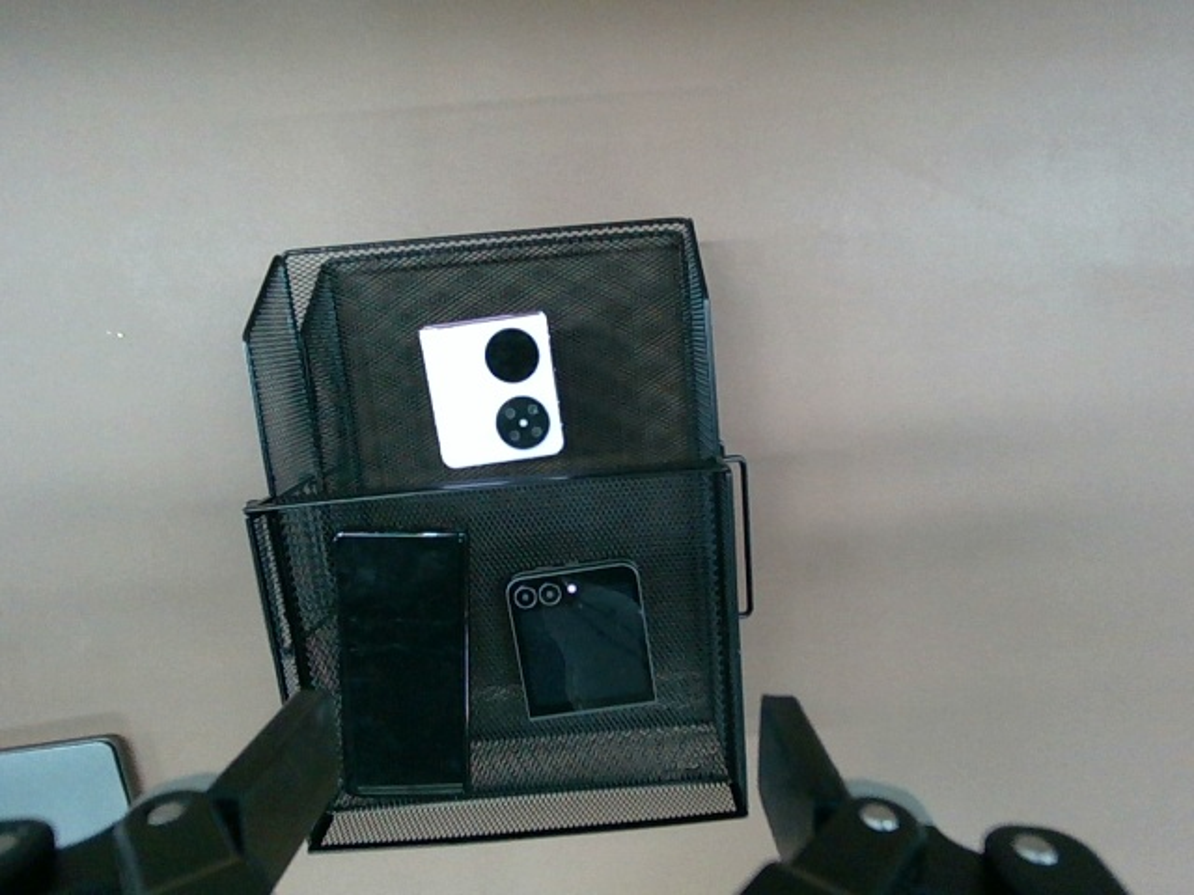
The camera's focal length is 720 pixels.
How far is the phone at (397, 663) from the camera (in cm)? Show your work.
Real size ≈ 6.9 cm
Opposite edges: (341, 665), (468, 661)
Size in the image = sqrt((468 - 341)^2 + (665 - 661)^2) = 127 px
Distance from the camera = focal length * real size / size in the image = 720 * 6.9 / 127 = 39.1 cm
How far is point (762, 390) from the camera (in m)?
0.508
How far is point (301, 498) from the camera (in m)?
0.368
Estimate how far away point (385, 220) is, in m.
0.485
